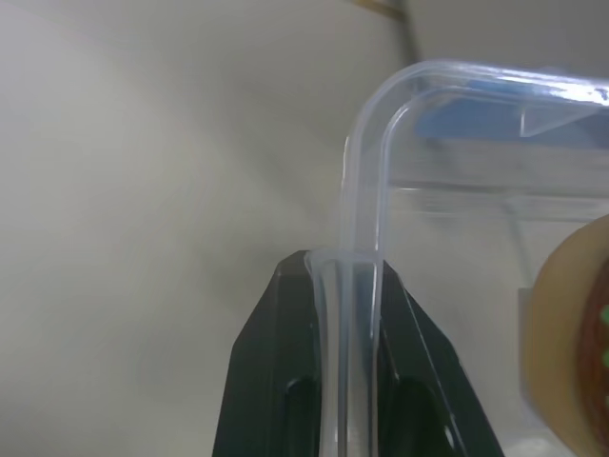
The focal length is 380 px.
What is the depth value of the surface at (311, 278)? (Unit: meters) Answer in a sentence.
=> It's roughly 0.076 m from the lens.
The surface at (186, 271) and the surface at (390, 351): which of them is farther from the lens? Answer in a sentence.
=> The surface at (186, 271) is further away.
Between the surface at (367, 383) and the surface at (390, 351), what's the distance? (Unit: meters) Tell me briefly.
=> About 0.011 m apart.
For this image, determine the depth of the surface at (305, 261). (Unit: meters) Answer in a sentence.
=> That's 0.082 m.
